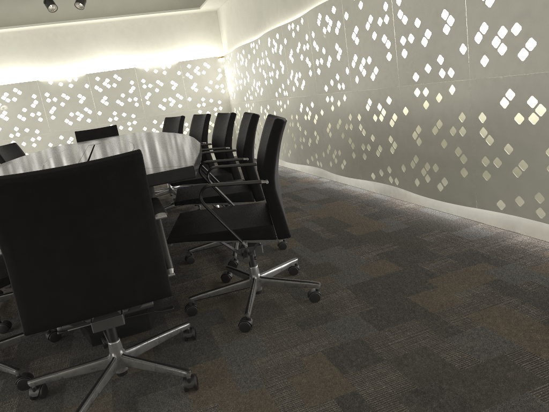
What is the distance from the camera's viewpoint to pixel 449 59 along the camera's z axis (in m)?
2.42

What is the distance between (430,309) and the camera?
5.69 ft

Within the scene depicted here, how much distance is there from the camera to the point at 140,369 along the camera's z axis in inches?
64.4

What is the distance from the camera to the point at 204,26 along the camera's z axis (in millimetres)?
6561

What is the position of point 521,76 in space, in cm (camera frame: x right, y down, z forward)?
(104, -54, 199)

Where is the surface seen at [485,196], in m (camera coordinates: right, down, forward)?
(1.06, -0.05, 2.39)

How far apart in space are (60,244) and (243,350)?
2.35ft

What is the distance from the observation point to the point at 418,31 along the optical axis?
8.48 ft

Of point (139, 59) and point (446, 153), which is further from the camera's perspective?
point (139, 59)

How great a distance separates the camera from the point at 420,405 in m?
1.25

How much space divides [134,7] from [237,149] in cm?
443

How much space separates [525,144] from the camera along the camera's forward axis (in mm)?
2076

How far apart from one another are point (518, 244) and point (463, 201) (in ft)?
1.34

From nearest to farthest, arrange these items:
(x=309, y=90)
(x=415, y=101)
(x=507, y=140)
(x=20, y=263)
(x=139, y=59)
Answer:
(x=20, y=263)
(x=507, y=140)
(x=415, y=101)
(x=309, y=90)
(x=139, y=59)

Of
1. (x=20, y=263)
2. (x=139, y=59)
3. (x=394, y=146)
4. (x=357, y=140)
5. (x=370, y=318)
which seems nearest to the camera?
(x=20, y=263)

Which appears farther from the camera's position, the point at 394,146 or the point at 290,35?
the point at 290,35

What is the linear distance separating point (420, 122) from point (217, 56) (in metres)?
4.57

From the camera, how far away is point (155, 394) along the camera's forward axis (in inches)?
58.3

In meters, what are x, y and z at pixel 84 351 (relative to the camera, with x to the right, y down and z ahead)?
(-0.73, 0.56, 1.84)

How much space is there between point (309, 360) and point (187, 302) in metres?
0.78

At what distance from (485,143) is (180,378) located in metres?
1.75

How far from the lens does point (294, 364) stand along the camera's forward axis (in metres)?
1.53

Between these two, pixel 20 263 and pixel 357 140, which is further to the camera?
pixel 357 140
